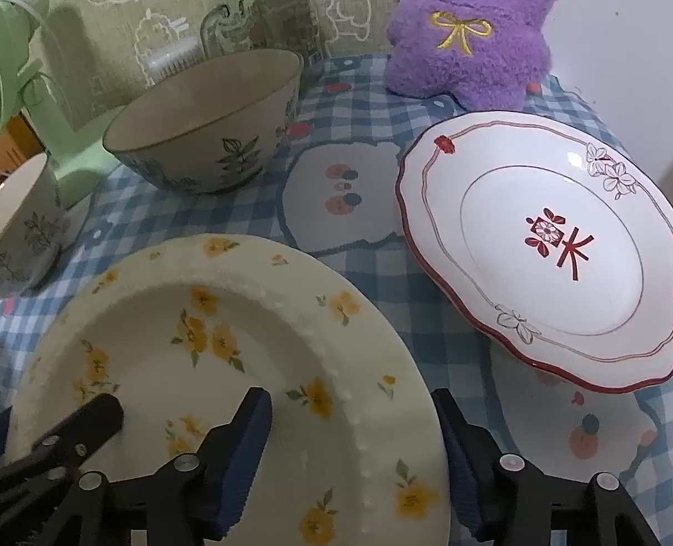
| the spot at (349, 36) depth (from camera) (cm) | 29.4 |
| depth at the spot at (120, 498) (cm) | 5.7 |
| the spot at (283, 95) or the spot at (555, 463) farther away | spot at (283, 95) |
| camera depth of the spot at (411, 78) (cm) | 23.7 |
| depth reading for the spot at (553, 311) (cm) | 13.4 |
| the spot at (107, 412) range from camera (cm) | 11.7 |
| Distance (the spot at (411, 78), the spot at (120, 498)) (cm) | 29.8 |
